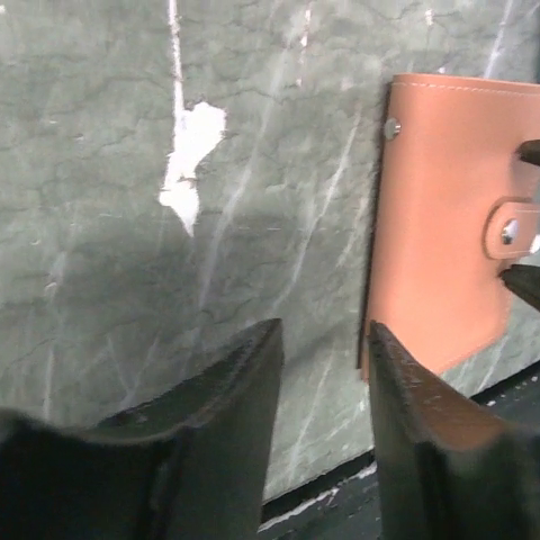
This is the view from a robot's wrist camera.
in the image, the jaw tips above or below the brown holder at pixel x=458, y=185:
below
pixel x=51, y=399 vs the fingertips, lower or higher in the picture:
lower
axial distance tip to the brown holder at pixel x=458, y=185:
42 mm
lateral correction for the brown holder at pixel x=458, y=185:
right
